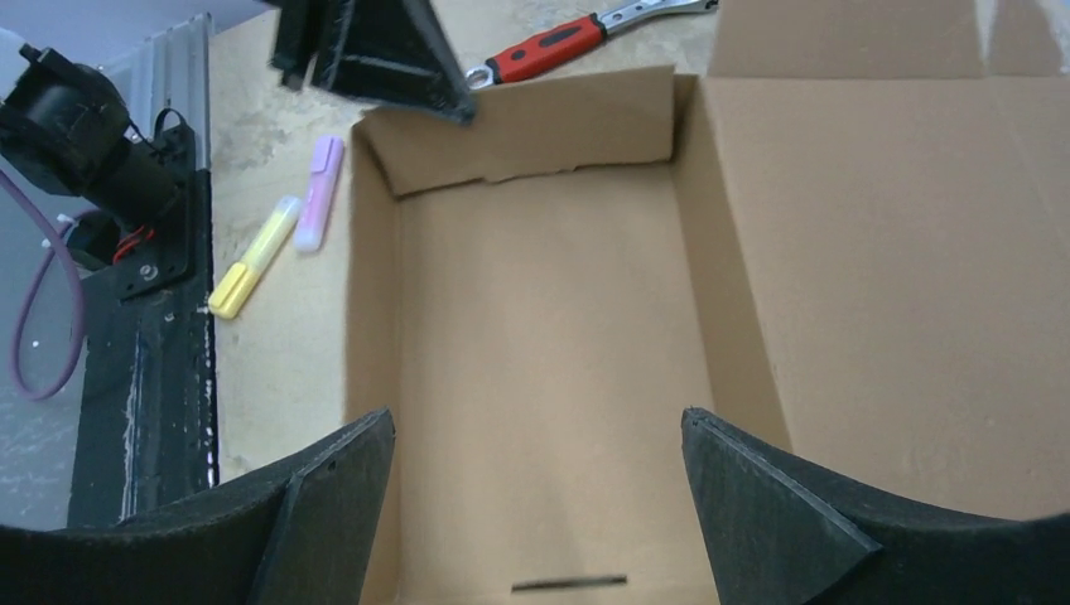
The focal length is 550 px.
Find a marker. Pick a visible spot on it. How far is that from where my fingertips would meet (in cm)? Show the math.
Where the fingertips would meet: at (538, 407), depth ≈ 14.8 cm
Marker: at (232, 293), depth ≈ 44.0 cm
Ahead = object depth - fingertip depth = 44.0 - 14.8 = 29.2 cm
Right of the fingertips ≈ -25.1 cm
Down from the fingertips ≈ -4.0 cm
Distance = √(ahead² + right² + down²) = √(29.2² + (-25.1)² + (-4.0)²) = 38.7 cm
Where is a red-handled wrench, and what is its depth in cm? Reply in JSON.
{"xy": [559, 44], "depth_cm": 47.9}
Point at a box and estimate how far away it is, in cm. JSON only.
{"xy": [752, 242], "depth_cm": 26.8}
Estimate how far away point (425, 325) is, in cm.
36.4
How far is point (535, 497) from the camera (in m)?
0.321
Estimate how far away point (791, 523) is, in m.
0.084
